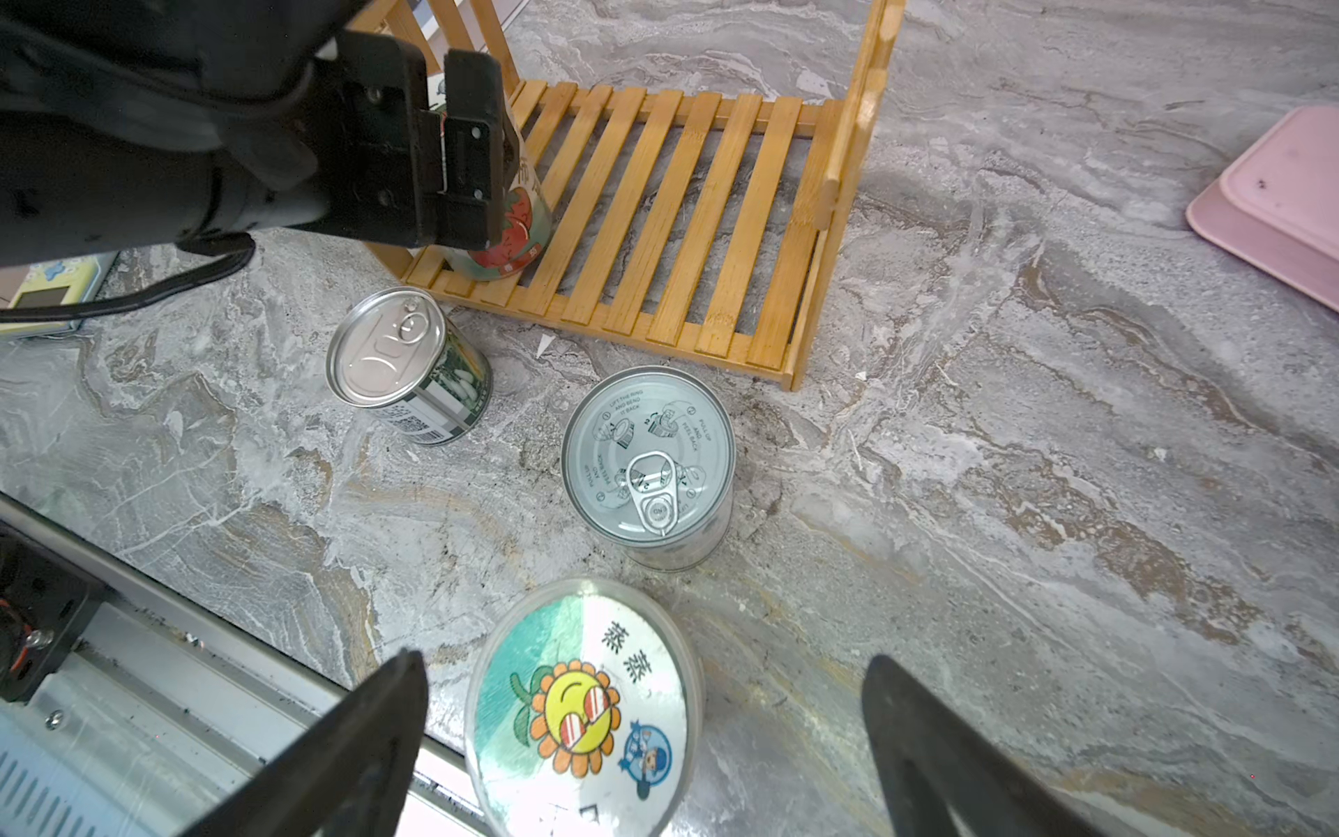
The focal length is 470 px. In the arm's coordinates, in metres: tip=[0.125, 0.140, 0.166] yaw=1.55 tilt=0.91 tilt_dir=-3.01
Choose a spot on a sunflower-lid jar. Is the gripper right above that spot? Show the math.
Sunflower-lid jar: pixel (580, 713)
Where the gripper would land: (686, 665)
Offset right in the image ≈ -0.037 m
Offset up in the image ≈ -0.014 m
Image right, in the arm's axes = (cos(yaw), sin(yaw)) = (cos(1.55), sin(1.55)) = (0.021, 1.000)
Image up, in the arm's axes = (-sin(yaw), cos(yaw)) = (-1.000, 0.021)
Move = offset right × image right + offset up × image up = -0.037 × (0.021, 1.000) + (-0.014) × (-1.000, 0.021) = (0.013, -0.037) m
Target = tip + move = (0.125, 0.140) + (0.013, -0.037) = (0.138, 0.103) m
Length of the move = √(0.013² + (-0.037)²) = 0.039 m
Lined up (within 0.02 m)? 0.039 ≥ 0.02, so no
